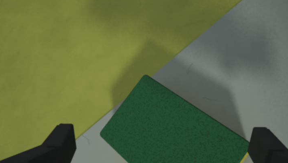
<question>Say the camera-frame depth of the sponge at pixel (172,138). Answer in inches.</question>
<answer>7in, roughly.</answer>
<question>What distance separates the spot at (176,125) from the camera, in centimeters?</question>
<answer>The spot at (176,125) sits about 18cm away.</answer>
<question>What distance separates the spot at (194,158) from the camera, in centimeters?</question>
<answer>17cm or so.</answer>
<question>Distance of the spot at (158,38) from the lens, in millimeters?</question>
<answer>Around 268mm.</answer>
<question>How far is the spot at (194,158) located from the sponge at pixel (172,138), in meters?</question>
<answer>Just about 0.02m.</answer>
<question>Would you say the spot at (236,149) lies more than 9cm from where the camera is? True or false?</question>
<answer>true</answer>
